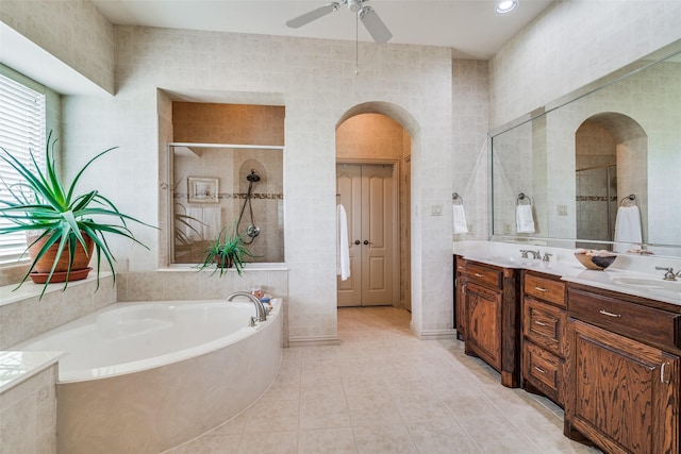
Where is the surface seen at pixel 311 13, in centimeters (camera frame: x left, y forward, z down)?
(18, 192, -128)

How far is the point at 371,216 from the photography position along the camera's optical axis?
4582 millimetres

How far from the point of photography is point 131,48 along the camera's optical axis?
9.32 ft

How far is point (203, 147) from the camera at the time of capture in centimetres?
319

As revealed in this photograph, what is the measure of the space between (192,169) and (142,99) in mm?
720

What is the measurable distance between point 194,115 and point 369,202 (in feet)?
8.14

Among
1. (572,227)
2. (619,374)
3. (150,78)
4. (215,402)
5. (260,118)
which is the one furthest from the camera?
(260,118)

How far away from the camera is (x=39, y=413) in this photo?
136 centimetres

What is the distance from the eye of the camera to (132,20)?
2783 millimetres

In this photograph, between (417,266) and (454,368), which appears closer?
(454,368)

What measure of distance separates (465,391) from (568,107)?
224cm

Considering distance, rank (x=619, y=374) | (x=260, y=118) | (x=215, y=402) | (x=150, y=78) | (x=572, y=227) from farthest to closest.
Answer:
(x=260, y=118) → (x=150, y=78) → (x=572, y=227) → (x=215, y=402) → (x=619, y=374)

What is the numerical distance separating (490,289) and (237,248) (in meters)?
2.23

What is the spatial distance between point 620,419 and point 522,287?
0.91 m

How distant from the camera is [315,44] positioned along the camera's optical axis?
3047mm

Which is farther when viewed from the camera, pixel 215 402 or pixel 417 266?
pixel 417 266

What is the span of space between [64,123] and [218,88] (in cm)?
134

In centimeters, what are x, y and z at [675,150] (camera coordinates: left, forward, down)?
(-179, 171, -41)

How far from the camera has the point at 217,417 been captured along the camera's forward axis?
6.03 ft

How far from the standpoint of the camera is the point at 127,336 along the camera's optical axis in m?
2.44

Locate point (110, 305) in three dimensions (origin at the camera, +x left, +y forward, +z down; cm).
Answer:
(193, 269, 66)

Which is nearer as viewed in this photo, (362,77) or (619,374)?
(619,374)

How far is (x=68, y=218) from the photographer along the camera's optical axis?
2129mm
